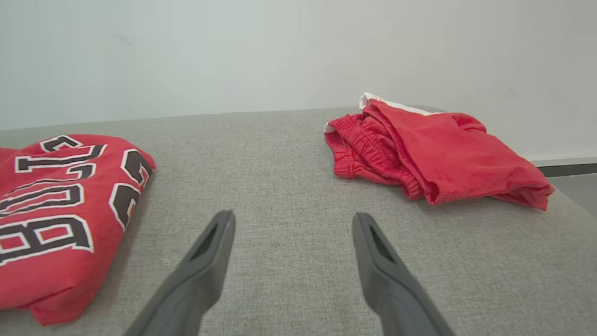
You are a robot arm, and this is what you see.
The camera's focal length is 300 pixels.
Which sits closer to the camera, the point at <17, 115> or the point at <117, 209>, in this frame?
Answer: The point at <117, 209>
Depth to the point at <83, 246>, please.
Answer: Around 6.9 in
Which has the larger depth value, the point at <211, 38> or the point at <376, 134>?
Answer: The point at <211, 38>
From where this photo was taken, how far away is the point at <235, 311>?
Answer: Around 7.1 in
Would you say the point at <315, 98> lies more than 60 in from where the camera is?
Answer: No
